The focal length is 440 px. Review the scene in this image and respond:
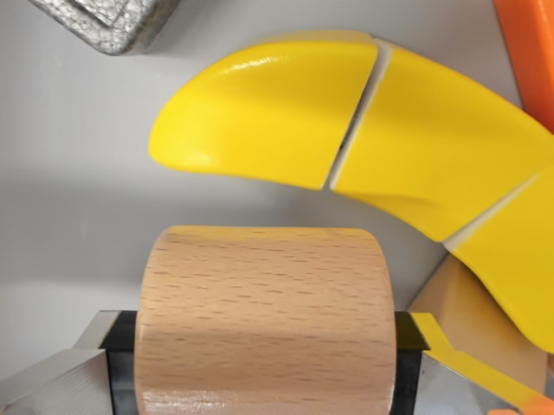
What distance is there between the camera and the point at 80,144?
0.141m

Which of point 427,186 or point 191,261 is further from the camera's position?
point 427,186

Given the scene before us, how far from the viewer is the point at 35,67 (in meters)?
0.133

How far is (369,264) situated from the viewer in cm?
9.8

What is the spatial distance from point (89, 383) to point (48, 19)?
10.3 centimetres

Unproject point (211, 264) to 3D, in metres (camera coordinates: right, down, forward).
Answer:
(-0.016, 0.012, 0.096)

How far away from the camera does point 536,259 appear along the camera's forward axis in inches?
4.82

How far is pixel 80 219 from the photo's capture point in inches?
5.85

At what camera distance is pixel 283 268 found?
0.096m

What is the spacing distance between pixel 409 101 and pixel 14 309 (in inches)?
5.89

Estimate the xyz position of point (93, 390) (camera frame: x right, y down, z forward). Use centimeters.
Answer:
(-4.0, 3.8, 9.3)

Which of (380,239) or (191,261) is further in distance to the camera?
(380,239)

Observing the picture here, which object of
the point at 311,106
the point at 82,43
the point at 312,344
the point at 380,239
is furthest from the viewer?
the point at 380,239

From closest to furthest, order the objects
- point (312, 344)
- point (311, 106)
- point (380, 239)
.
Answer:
point (312, 344)
point (311, 106)
point (380, 239)

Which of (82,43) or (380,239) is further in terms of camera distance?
(380,239)

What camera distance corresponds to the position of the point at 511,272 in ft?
0.409

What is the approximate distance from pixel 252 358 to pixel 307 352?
0.011 metres

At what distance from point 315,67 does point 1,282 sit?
131 millimetres

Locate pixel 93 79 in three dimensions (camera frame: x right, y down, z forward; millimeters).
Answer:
(-58, -40, 135)

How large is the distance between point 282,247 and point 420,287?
8.0cm

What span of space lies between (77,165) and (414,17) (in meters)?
0.115

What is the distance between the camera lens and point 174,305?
9.0 cm

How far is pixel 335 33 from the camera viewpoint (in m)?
0.119
